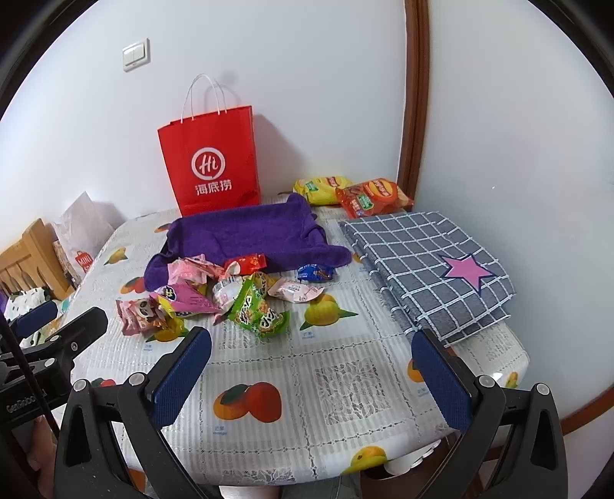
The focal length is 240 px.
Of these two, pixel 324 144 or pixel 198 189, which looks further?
pixel 324 144

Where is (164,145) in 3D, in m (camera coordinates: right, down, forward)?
(-0.348, -0.274, 0.427)

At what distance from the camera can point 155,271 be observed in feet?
1.20

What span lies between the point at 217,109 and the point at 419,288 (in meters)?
0.64

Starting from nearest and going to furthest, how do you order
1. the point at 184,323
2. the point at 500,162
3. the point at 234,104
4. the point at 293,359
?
the point at 293,359
the point at 184,323
the point at 500,162
the point at 234,104

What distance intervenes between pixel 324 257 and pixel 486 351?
31.4cm

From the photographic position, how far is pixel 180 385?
2.90 inches

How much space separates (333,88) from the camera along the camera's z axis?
52.8 centimetres

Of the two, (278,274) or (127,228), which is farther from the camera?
(127,228)

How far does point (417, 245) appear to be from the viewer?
0.44 metres

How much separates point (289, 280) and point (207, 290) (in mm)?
141

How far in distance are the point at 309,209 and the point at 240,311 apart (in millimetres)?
302

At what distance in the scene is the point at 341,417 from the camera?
0.728 feet

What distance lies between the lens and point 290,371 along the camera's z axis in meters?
0.27

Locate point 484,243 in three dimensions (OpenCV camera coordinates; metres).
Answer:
(0.431, -0.045, 0.474)

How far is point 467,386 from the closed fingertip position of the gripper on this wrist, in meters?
0.09

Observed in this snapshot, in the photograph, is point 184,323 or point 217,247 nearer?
point 184,323

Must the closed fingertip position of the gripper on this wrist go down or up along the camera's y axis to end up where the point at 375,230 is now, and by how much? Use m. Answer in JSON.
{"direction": "up", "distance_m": 0.099}

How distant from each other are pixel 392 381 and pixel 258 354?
174 millimetres

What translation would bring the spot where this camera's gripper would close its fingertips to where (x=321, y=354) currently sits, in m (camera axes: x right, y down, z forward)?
(0.011, 0.082, 0.159)

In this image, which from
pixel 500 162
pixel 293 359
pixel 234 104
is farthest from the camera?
pixel 234 104

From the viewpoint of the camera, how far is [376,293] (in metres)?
0.37

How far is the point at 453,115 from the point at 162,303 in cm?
75.8

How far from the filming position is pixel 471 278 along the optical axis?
0.34 meters

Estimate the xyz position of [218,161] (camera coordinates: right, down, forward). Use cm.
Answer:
(-21.9, -23.6, 49.1)

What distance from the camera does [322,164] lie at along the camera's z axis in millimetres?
676

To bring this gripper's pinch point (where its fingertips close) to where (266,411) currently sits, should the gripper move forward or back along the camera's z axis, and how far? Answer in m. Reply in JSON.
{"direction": "forward", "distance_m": 0.098}
